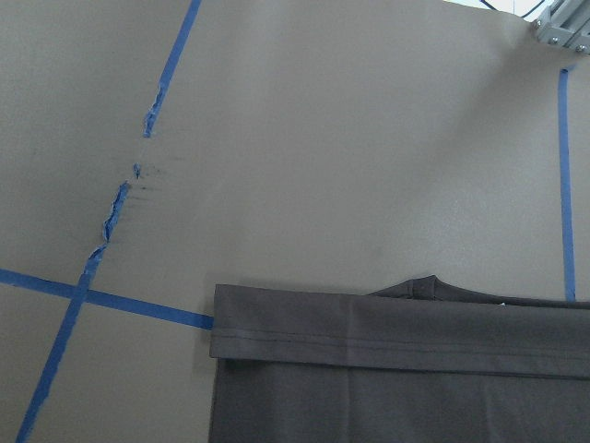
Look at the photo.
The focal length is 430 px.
how far the point at (98, 214) from the point at (170, 322)
(a) 19.6 inches
(b) 42.0 inches
(c) 4.3 inches
(d) 9.2 inches
c

How far off is the point at (170, 322) from whoever took this picture?
(a) 13.0 inches
(b) 8.6 inches
a

Estimate the camera's range to the point at (111, 273).
(a) 20.7 inches
(b) 13.3 inches
(c) 32.4 inches
b

From this vantage point, how far off is the point at (207, 329)?
(a) 25.3 inches
(b) 13.1 inches
(c) 6.8 inches
b

Find the distance between the point at (295, 330) and the point at (37, 154).
(a) 1.3 inches
(b) 2.7 inches
(c) 10.4 inches
(d) 5.3 inches
c

The point at (19, 334) or the point at (37, 154): which one is nearer the camera?
(a) the point at (19, 334)
(b) the point at (37, 154)
a

